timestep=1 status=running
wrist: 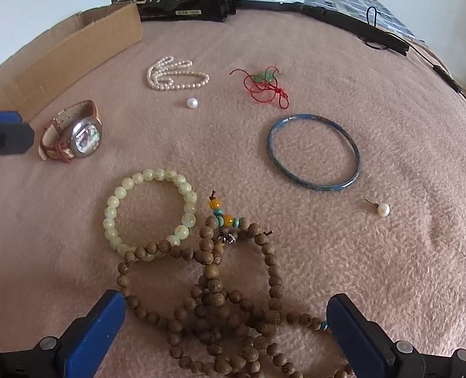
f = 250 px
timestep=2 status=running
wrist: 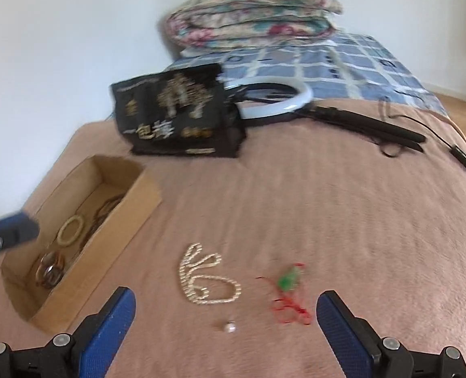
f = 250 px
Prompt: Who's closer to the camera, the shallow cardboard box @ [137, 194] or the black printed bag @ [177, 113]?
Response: The shallow cardboard box.

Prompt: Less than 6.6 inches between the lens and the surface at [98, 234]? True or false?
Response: False.

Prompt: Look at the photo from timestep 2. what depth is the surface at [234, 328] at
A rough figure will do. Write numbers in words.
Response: Eight inches.

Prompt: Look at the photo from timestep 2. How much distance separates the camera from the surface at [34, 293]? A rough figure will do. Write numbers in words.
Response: Eleven inches.

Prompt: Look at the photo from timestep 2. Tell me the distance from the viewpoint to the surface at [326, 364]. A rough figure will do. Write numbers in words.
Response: Seven inches.

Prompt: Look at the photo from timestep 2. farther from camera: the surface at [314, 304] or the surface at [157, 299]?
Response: The surface at [157, 299].

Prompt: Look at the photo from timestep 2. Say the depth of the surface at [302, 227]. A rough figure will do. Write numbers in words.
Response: Eleven inches.

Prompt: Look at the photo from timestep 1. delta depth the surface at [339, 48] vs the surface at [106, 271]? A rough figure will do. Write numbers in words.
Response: Seven inches.

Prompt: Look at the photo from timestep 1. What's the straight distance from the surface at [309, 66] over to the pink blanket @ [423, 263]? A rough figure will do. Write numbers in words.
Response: Nine inches.

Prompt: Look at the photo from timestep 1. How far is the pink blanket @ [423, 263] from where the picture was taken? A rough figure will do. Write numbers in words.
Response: Five inches.

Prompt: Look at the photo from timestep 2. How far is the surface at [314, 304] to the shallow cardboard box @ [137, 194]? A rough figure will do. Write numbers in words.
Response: Ten inches.

